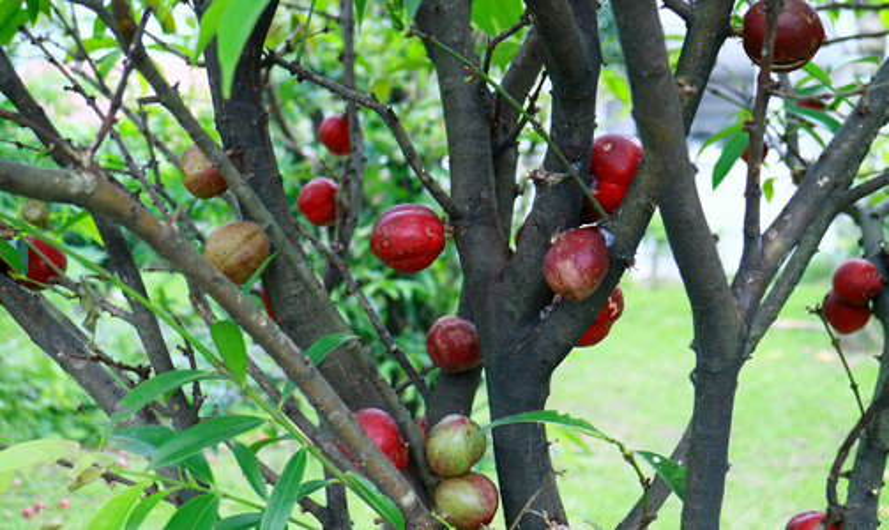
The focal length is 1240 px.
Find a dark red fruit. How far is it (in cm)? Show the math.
Position in the image: (407, 237)
Edges: (372, 242), (444, 234)
Size in the image = sqrt((444 - 372)^2 + (242 - 234)^2) = 72 px
Physical size ≈ 5.1 cm
Depth = focal length * physical size / size in the image = 1240 * 5.1 / 72 = 87.8 cm
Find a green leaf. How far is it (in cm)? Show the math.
Position in the image: (545, 419)
Edges: (481, 428), (603, 435)
Size in the image = sqrt((603 - 481)^2 + (435 - 428)^2) = 122 px
Physical size ≈ 6.7 cm
Depth = focal length * physical size / size in the image = 1240 * 6.7 / 122 = 68.1 cm
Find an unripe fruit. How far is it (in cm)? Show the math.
Position in the image: (577, 262)
Edges: (562, 297), (592, 227)
Size in the image = sqrt((592 - 562)^2 + (297 - 227)^2) = 76 px
Physical size ≈ 4.5 cm
Depth = focal length * physical size / size in the image = 1240 * 4.5 / 76 = 73.4 cm
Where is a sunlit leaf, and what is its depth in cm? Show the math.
Position in the image: (204, 437)
Edges: (152, 458), (260, 417)
Size in the image = sqrt((260 - 152)^2 + (458 - 417)^2) = 116 px
Physical size ≈ 5.7 cm
Depth = focal length * physical size / size in the image = 1240 * 5.7 / 116 = 60.9 cm
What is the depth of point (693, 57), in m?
0.68
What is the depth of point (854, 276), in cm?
100.6
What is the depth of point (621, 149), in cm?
76.6
